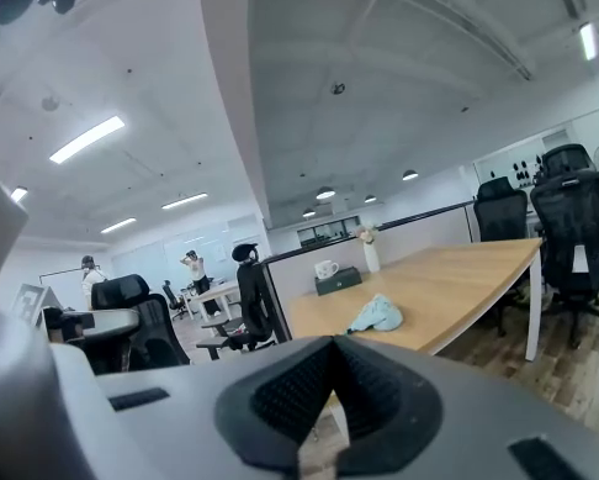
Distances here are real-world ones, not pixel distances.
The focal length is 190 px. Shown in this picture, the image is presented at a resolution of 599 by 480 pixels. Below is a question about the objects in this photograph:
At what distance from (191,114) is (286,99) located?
168.1 centimetres

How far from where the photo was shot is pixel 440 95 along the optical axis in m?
2.526

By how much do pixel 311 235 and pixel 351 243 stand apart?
20.036 feet

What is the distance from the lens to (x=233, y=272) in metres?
5.352

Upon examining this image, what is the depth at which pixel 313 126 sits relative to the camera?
3.558 m

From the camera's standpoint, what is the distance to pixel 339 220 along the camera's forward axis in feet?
23.886

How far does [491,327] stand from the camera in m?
0.889

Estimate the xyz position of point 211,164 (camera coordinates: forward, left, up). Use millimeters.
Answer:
(4501, 2305, 1904)

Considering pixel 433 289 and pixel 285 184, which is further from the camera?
pixel 285 184

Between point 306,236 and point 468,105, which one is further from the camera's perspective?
point 306,236

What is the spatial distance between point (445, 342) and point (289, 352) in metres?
0.457

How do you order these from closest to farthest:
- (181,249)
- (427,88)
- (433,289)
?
(433,289) → (427,88) → (181,249)

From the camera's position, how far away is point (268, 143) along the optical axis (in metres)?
3.938

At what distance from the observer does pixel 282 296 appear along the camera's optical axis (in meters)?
1.068

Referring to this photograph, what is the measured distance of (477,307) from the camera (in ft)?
1.099

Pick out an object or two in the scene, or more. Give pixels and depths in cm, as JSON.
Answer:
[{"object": "pouch", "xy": [375, 314], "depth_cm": 45.6}]

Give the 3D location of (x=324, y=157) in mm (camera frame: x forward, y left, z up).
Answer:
(4812, -643, 2278)

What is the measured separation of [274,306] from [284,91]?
317.1 centimetres
